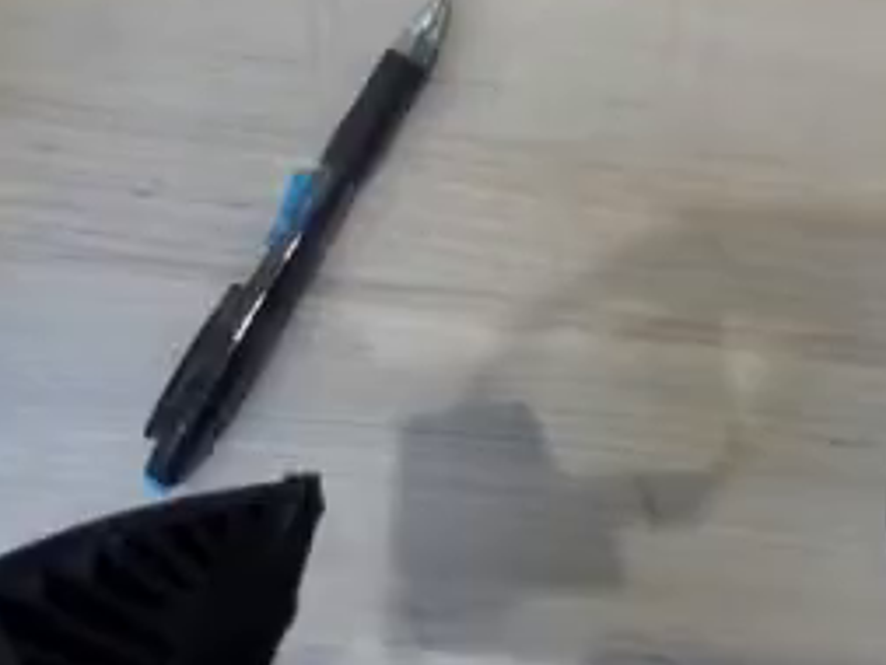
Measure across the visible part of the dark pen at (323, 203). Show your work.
Physical size ≈ 14.5 cm
Opposite edges: (150, 476), (450, 4)
Size in the image = √((450 − 150)² + (476 − 4)²) = 559 px
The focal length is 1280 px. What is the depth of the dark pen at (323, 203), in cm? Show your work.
Depth = focal length × physical size ÷ size in the image = 1280 × 14.5 ÷ 559 = 33.2 cm
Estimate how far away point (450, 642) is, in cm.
34.1
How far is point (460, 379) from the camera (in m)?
0.336
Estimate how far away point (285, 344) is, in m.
0.337
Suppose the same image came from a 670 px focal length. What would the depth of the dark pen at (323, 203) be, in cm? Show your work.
Depth = focal length × physical size ÷ size in the image = 670 × 14.5 ÷ 559 = 17.4 cm
